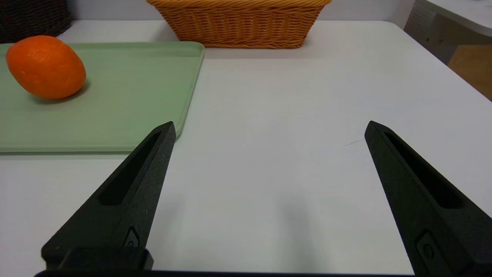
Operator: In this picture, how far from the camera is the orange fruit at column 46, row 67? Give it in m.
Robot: 0.289 meters
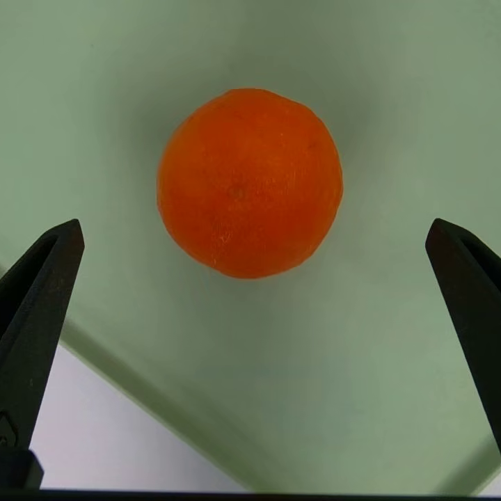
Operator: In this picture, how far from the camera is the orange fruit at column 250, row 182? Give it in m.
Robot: 0.153 meters
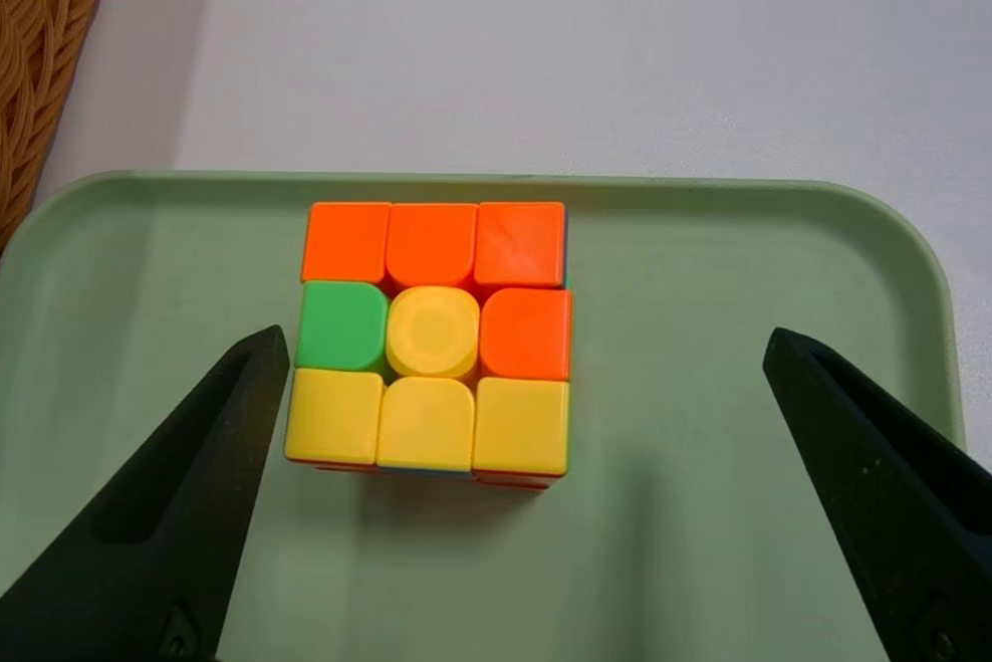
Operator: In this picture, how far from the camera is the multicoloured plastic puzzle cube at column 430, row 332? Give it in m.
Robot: 0.129 meters
